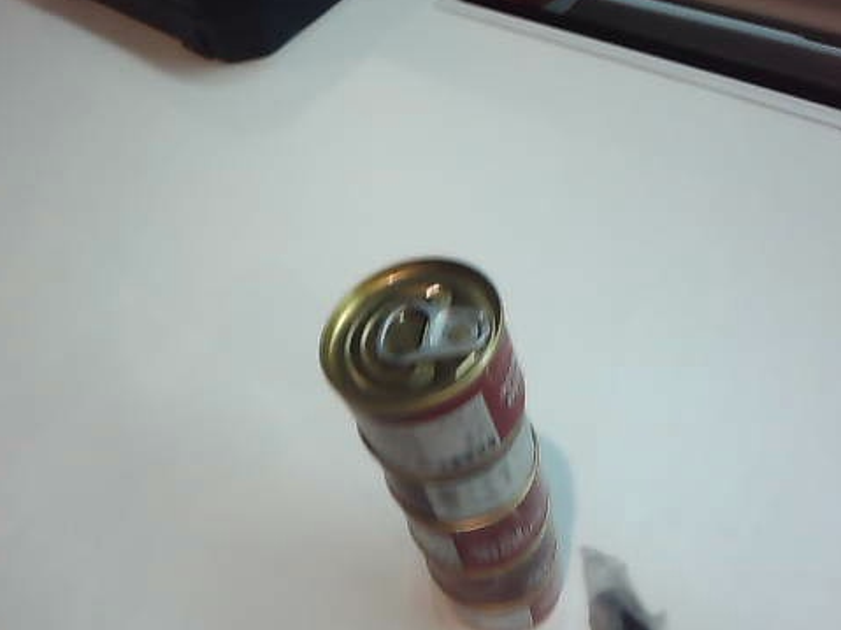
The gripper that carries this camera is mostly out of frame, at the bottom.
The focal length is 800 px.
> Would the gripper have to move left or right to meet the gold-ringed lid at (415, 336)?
right
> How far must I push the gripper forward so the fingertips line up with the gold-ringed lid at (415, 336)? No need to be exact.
about 5 in
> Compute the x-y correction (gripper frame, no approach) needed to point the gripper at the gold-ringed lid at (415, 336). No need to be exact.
1 in right; 2 in down
